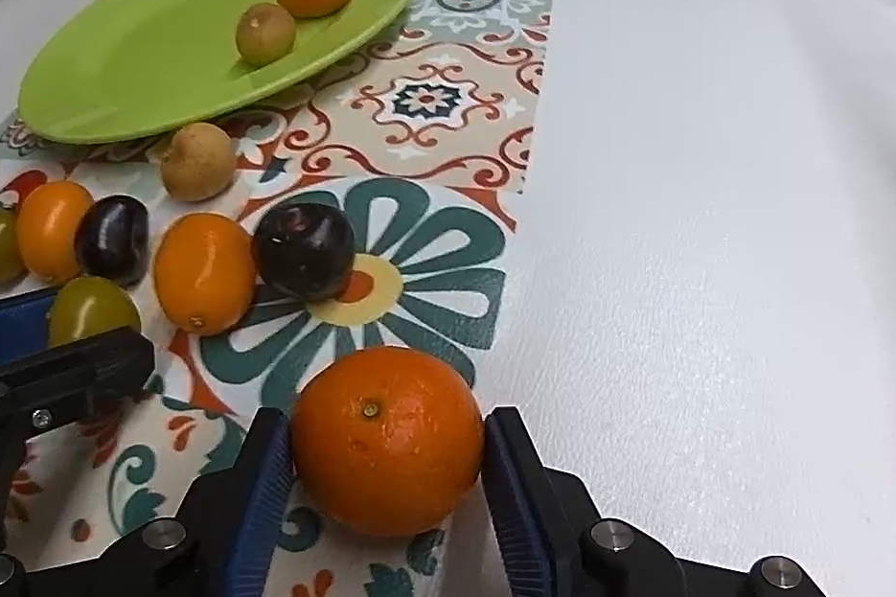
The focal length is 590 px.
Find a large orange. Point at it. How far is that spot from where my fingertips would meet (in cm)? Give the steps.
Where the fingertips would meet: at (391, 425), depth ~ 12.9 cm
Large orange: at (389, 439), depth ~ 10.3 cm
Forward = object depth - fingertip depth = 10.3 - 12.9 = -2.6 cm
Right of the fingertips ~ -0.1 cm
Down from the fingertips ~ -0.5 cm
Total distance = sqrt(forward**2 + right**2 + down**2) = sqrt((-2.6)**2 + (-0.1)**2 + (-0.5)**2) = 2.6 cm
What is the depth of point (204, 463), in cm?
14.2
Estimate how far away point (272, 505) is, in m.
0.10
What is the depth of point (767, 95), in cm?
20.2
